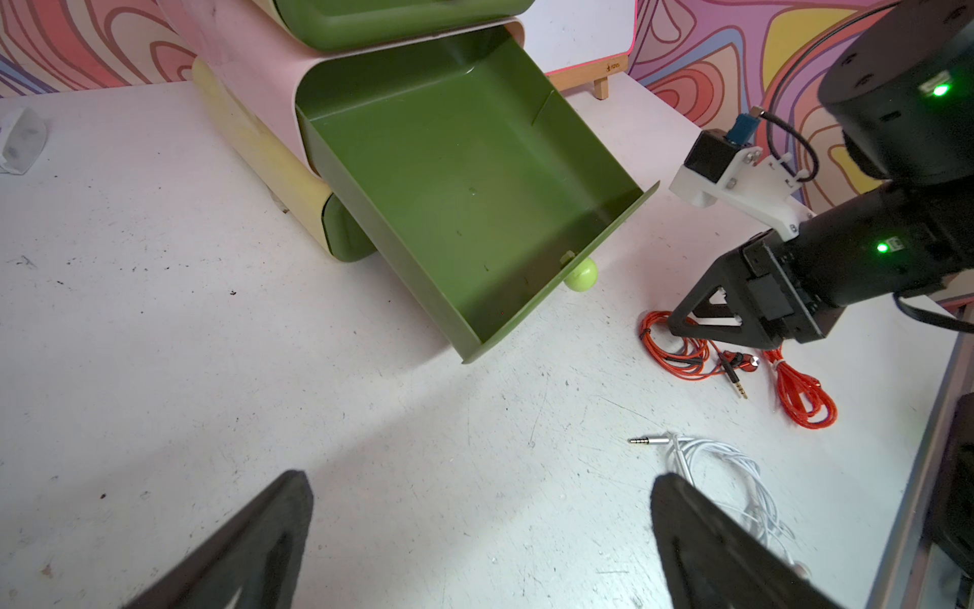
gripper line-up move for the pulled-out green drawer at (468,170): Left 1.6 centimeters, then up 5.1 centimeters.
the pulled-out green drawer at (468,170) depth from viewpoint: 27.1 centimeters.
